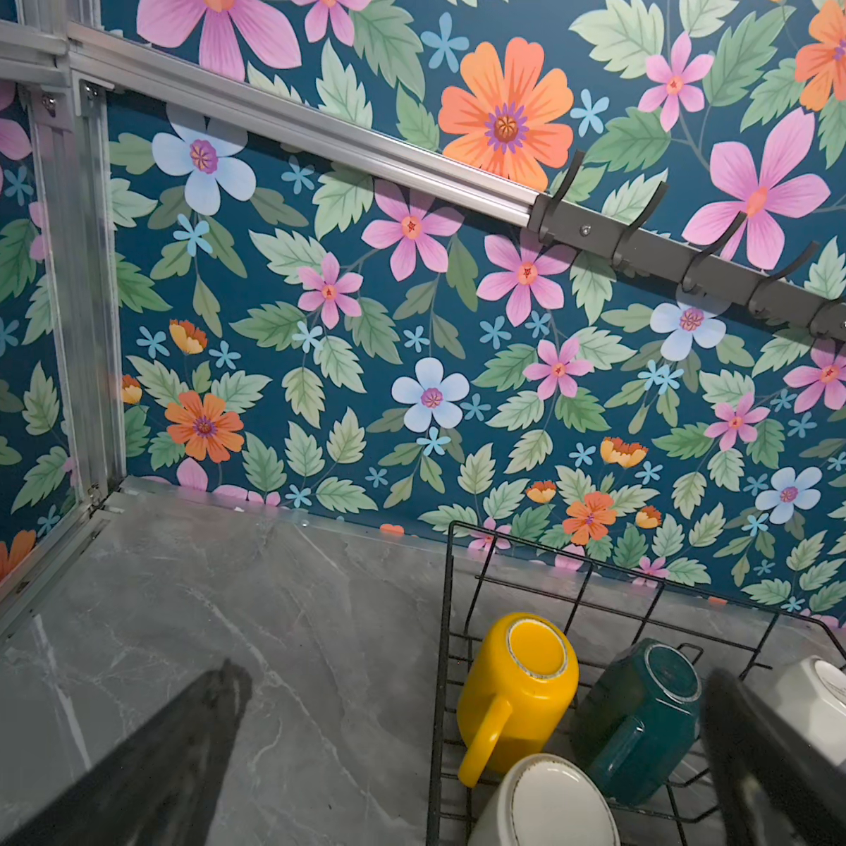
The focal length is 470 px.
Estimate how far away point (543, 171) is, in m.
0.443
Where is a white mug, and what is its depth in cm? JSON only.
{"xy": [546, 808], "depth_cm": 30.1}
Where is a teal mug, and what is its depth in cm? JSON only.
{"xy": [634, 730], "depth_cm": 36.0}
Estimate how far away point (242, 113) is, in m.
0.392
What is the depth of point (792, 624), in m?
0.713
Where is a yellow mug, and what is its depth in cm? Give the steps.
Position in the image: (517, 694)
Opposite edges: (465, 683), (556, 726)
Apparent span = √((556 − 465)² + (726 − 683)²) = 101 px
Real span ≈ 7.7 cm
Depth = focal length × real span ÷ apparent span = 470 × 7.7 ÷ 101 = 35.8 cm
